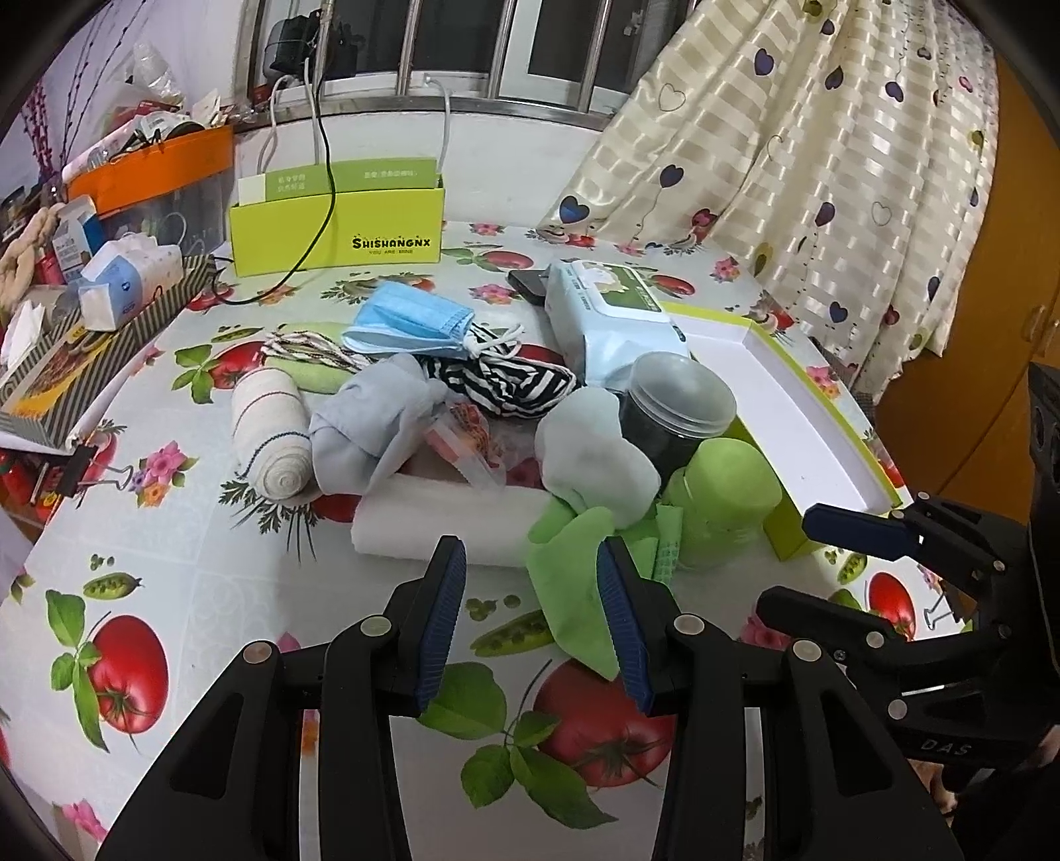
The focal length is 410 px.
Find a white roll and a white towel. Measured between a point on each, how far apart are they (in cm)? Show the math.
White roll: at (403, 518), depth ≈ 18.5 cm
White towel: at (270, 420), depth ≈ 18.1 cm
Difference in the image plane ≈ 8.8 cm
Depth difference = 18.5 − 18.1 = 0.4 cm
Straight-line distance = √(difference in the image plane² + depth difference²) = √(8.8² + 0.4²) = 8.8 cm
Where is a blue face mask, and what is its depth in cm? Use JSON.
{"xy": [403, 318], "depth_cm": 23.2}
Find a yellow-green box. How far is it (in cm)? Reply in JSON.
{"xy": [395, 225], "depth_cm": 40.7}
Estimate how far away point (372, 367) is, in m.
0.21
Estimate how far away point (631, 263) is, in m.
0.58
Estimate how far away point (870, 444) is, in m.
0.32
